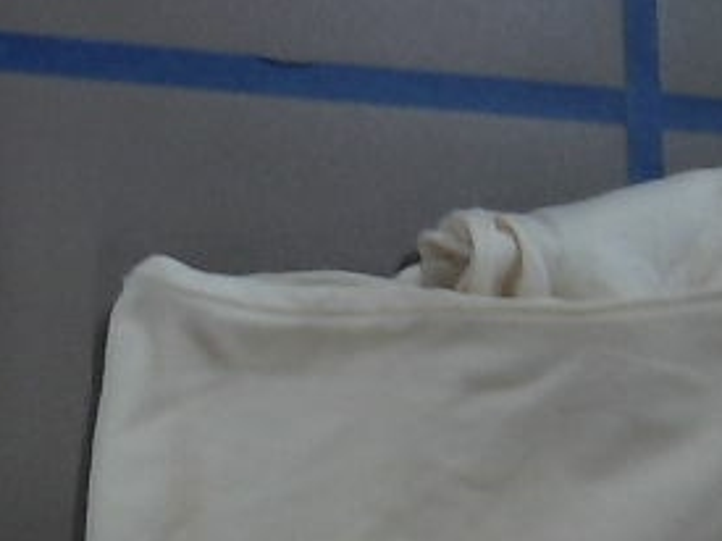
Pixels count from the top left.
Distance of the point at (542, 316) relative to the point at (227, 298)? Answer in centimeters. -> 7.5 cm
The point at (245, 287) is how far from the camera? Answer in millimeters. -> 288 mm
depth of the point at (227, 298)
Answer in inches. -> 11.2 in
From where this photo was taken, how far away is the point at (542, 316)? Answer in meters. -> 0.297 m
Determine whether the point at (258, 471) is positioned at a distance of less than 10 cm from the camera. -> No
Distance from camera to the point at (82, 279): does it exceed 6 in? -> Yes
